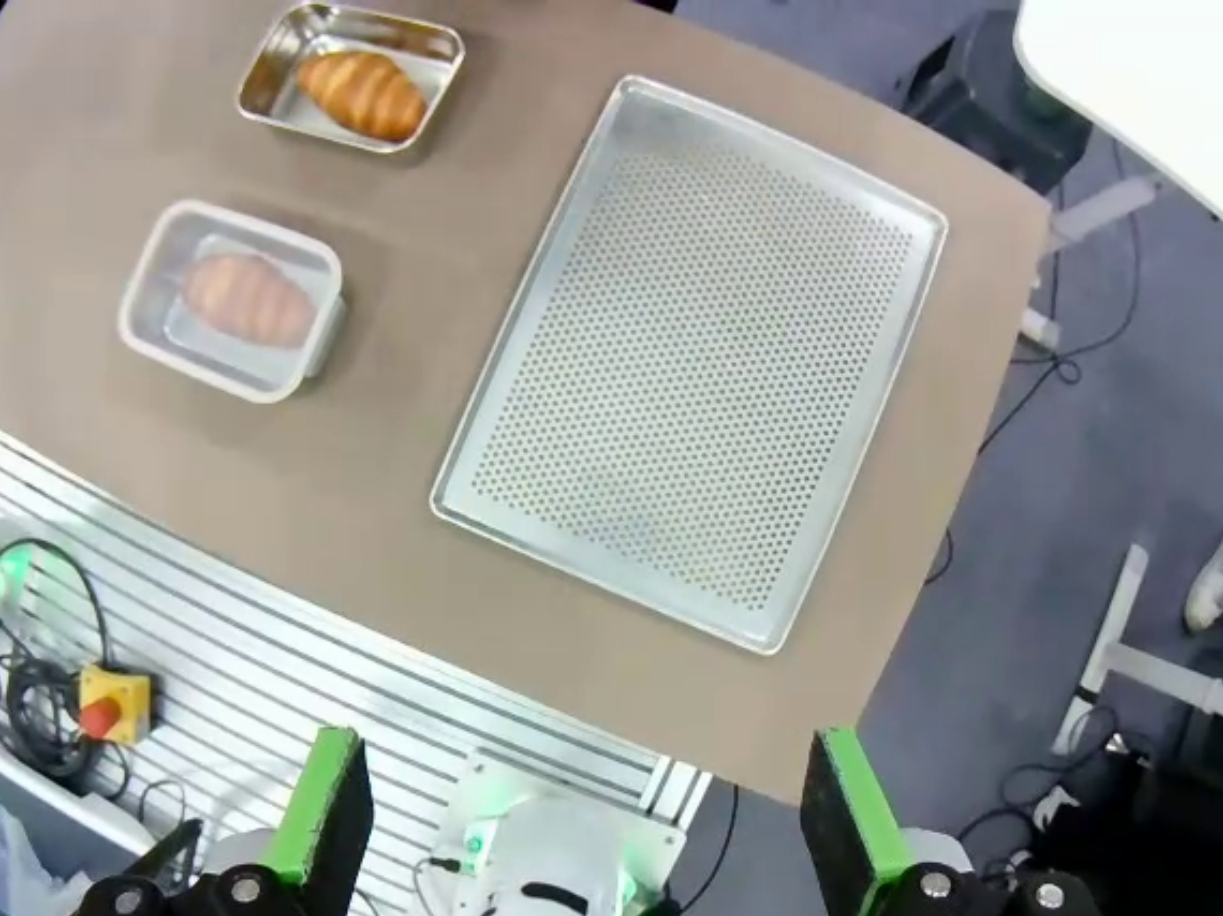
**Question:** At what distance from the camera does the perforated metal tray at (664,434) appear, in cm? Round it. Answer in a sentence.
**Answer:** The perforated metal tray at (664,434) is at a depth of 61 cm.

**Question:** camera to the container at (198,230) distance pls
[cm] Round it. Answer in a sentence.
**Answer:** Along the camera's viewing axis, the container at (198,230) is 59 cm out.

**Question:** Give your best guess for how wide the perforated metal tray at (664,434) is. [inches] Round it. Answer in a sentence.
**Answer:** From the image, the width of the perforated metal tray at (664,434) is estimated at 12 in.

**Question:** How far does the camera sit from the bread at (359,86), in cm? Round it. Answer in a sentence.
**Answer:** The distance between the lens and the bread at (359,86) is 55 cm.

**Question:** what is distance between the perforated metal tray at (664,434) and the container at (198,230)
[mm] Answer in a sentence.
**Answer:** Measured in 3D, the distance from the perforated metal tray at (664,434) to the container at (198,230) is 442 mm.

